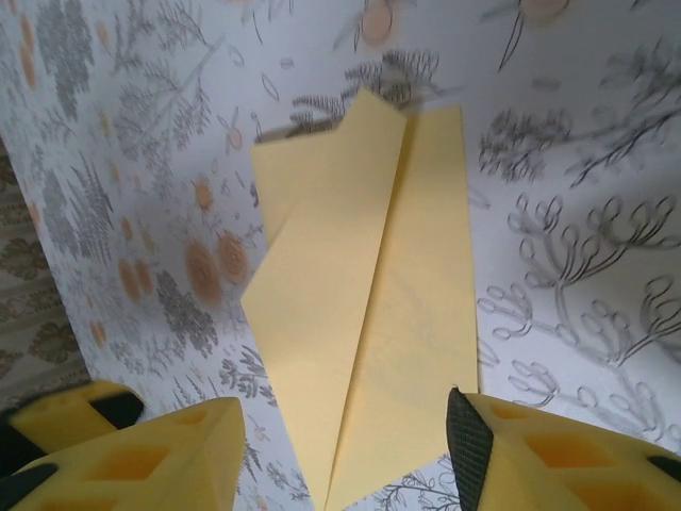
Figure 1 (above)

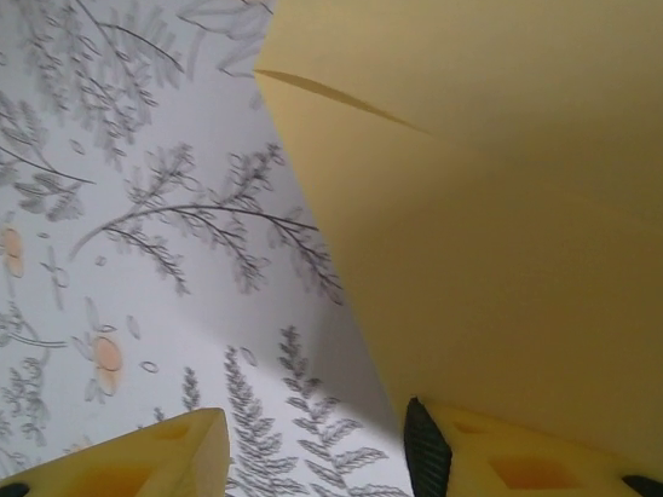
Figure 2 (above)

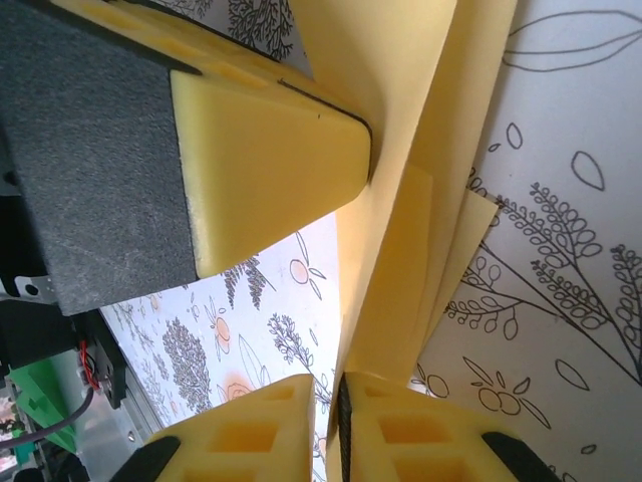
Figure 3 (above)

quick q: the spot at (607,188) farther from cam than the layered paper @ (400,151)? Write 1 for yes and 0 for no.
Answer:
0
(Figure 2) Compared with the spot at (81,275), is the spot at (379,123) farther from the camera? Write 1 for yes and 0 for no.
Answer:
0
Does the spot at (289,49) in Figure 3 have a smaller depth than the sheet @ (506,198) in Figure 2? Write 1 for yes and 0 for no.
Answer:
0
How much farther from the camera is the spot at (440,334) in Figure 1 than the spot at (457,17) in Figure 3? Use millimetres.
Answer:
68 millimetres
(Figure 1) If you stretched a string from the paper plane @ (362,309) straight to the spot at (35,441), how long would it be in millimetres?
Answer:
186 millimetres
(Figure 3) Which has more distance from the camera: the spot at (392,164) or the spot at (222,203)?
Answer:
The spot at (392,164)
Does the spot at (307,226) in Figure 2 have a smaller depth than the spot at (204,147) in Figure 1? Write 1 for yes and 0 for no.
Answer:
1
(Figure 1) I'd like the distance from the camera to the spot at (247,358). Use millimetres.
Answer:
240 millimetres
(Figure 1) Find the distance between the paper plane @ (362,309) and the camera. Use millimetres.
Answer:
158 millimetres
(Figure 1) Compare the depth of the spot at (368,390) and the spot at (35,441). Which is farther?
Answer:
The spot at (35,441)
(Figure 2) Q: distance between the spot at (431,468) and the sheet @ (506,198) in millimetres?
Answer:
47 millimetres
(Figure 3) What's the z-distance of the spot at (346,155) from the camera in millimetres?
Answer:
79 millimetres
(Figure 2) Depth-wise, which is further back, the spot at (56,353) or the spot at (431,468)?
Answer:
The spot at (56,353)
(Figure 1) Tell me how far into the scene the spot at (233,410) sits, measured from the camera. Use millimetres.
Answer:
84 millimetres
